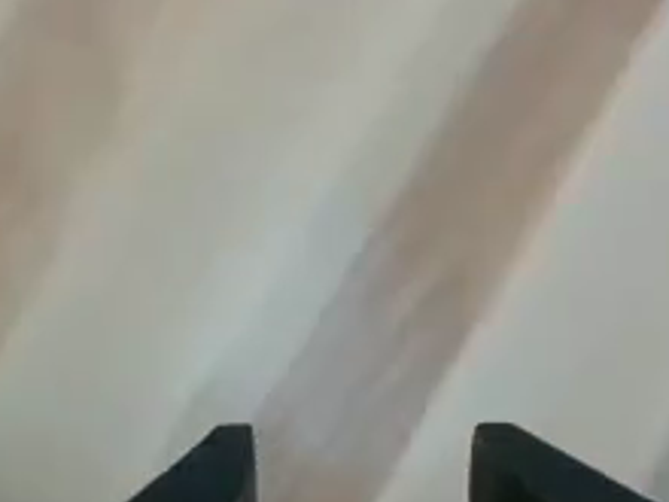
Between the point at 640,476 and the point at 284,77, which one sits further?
the point at 284,77

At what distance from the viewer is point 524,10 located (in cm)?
21.9

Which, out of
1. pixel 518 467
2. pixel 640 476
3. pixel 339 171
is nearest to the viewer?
pixel 518 467

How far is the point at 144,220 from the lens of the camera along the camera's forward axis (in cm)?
21.9

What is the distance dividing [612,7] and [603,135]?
0.03 metres

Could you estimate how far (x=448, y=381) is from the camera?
203mm

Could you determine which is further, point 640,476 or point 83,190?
point 83,190

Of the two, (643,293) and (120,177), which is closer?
(643,293)

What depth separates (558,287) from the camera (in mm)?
205

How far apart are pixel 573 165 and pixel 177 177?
0.09 m

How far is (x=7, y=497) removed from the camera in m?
0.21

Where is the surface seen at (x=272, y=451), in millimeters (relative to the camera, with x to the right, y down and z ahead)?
(-13, 42, 204)

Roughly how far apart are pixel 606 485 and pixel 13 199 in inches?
6.70

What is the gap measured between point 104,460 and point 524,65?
12.4 cm

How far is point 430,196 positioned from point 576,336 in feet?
0.14

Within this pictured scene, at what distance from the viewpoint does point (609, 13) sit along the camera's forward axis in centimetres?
21.6

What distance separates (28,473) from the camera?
0.21m

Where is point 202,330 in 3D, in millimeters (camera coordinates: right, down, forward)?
(-29, 17, 212)

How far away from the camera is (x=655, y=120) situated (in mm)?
210

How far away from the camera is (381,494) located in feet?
0.66

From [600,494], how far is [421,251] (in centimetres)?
12.5

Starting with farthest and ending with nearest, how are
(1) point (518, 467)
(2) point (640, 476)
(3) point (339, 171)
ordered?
1. (3) point (339, 171)
2. (2) point (640, 476)
3. (1) point (518, 467)

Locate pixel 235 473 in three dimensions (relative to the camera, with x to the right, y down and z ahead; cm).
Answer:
(-0.9, 2.1, 9.1)
